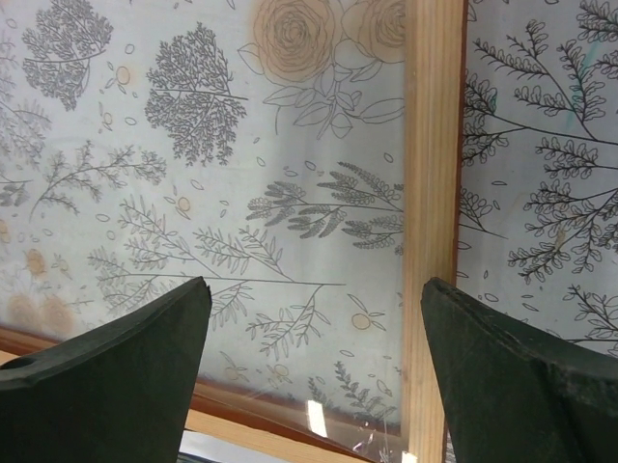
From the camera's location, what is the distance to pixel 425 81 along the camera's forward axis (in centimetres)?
14.3

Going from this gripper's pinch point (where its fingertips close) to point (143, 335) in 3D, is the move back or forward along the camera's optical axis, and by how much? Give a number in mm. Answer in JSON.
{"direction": "back", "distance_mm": 54}

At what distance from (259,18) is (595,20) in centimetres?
12.2

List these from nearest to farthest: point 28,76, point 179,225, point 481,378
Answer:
point 481,378 < point 179,225 < point 28,76

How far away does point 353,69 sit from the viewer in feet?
0.536

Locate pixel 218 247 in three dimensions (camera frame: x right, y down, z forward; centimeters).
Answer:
(-4.6, 0.8, 21.4)

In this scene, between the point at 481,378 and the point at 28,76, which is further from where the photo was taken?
the point at 28,76

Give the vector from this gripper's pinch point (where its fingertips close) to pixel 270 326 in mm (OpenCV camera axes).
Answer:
(-21, 28, 62)

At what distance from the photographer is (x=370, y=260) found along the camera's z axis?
0.590 ft

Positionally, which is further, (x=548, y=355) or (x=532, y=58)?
(x=532, y=58)

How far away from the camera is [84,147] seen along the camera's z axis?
23.9 centimetres

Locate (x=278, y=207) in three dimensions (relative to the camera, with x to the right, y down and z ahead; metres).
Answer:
(-0.014, -0.011, 0.193)

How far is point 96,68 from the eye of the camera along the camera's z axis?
22.0 centimetres

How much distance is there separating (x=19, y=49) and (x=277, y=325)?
216mm

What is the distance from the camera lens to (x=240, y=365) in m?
0.227

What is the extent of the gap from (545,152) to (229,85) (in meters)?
0.132

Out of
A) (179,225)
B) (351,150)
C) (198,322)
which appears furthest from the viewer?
(179,225)

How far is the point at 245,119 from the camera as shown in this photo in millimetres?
189

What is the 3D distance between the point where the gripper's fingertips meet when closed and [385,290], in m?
0.044

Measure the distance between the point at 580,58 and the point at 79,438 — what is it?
0.167m

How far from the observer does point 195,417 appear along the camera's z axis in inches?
9.42

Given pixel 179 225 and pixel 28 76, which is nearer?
pixel 179 225

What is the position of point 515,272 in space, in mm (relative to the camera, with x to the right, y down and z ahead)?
(78, 15, 155)

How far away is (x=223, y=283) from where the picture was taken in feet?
0.716

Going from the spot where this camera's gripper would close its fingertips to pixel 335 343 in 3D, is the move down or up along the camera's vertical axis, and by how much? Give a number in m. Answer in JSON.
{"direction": "down", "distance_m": 0.033}

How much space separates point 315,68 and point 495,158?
7.9 centimetres

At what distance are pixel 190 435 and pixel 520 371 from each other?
22.7cm
